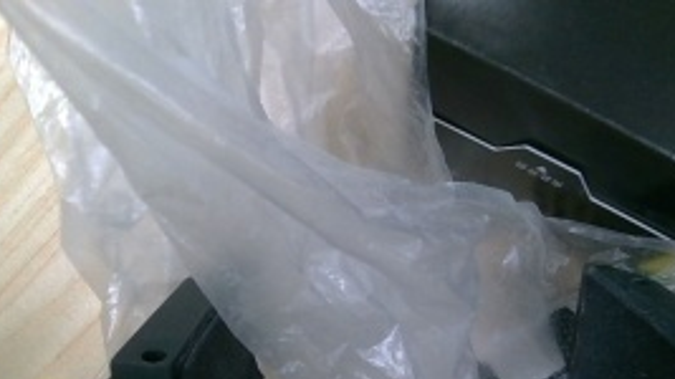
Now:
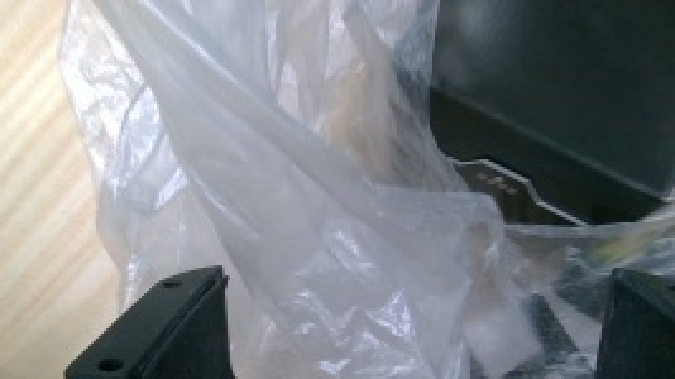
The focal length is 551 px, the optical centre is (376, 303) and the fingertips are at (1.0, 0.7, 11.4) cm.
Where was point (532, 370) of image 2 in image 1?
out of view
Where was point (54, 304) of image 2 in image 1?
[16, 303]
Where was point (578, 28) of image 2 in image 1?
out of view
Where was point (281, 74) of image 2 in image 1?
[261, 59]
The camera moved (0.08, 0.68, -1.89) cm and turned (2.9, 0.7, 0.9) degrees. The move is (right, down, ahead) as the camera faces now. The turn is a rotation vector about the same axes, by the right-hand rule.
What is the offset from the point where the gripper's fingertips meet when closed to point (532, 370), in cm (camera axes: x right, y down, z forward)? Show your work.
Match in image 1: out of view, so can't triangulate
Depth ≈ 11.6 cm
Right of the camera = (x - centre x) × depth / focal length = (532 - 376) × 11.6 / 551 = 3.3 cm
Down from the camera = (y - centre y) × depth / focal length = (370 - 303) × 11.6 / 551 = 1.4 cm
Offset = (right, down, depth) - fingertips = (3.3, 1.4, 11.6) - (1.0, 0.7, 11.4) = (2.3, 0.7, 0.2) cm
Would the fingertips close on that exact spot? maybe
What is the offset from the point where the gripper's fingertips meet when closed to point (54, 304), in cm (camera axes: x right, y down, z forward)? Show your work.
Match in image 1: (16, 303)
Lens distortion: small
Corrected for the turn = (16, 303) rotated by (-2.9, -0.7, -0.9) degrees = (6, 337)
Parallax in x = 6 - 54 = -48 px
Pixels from centre = 6 - 376 = -370 px
Depth = (focal length × move right - pixels from centre × move ahead) / parallax = (551 × 0.08 - (-370) × (-1.89)) / (-48) = (44.08 - 699.3) / (-48) = -655.22 / (-48) = 13.7 cm
Right of the camera = (x - centre x) × depth / focal length = (54 - 376) × 13.7 / 551 = -8.0 cm
Down from the camera = (y - centre y) × depth / focal length = (304 - 303) × 13.7 / 551 = 0.0 cm
Offset = (right, down, depth) - fingertips = (-8.0, 0.0, 13.7) - (1.0, 0.7, 11.4) = (-9.0, -0.7, 2.3) cm
Would the fingertips close on that exact spot? no
